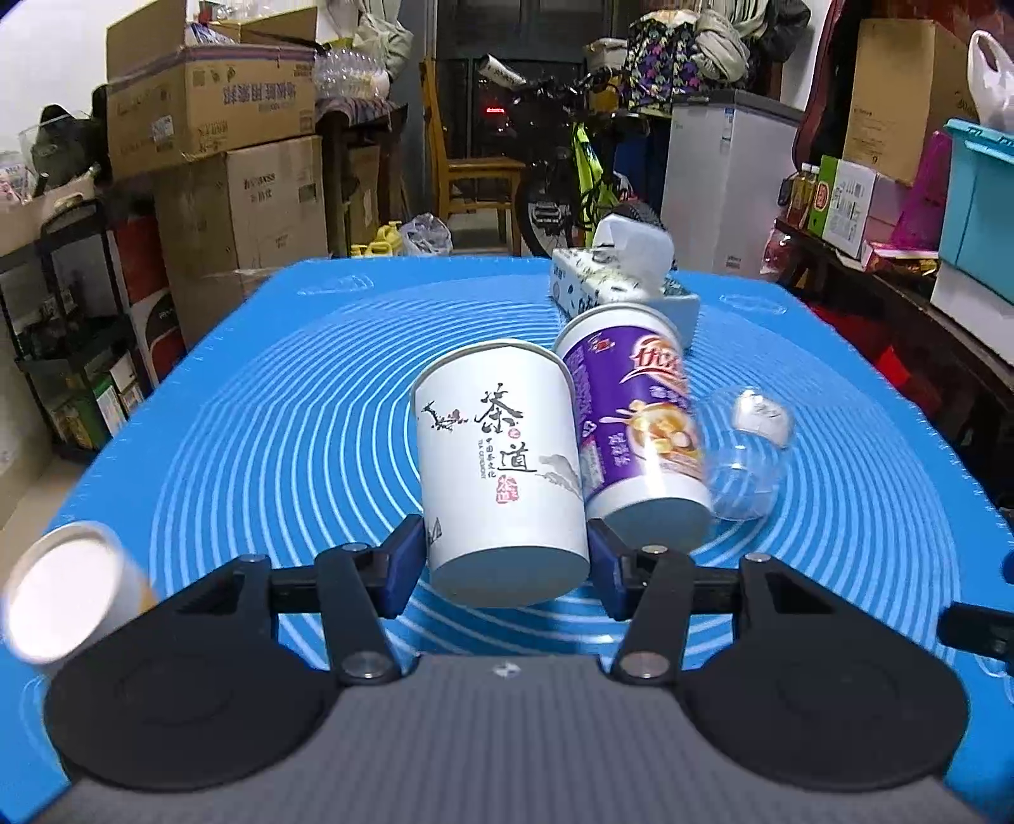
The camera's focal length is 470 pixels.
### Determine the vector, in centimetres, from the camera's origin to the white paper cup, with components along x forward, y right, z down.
(13.1, -0.2, 1.6)

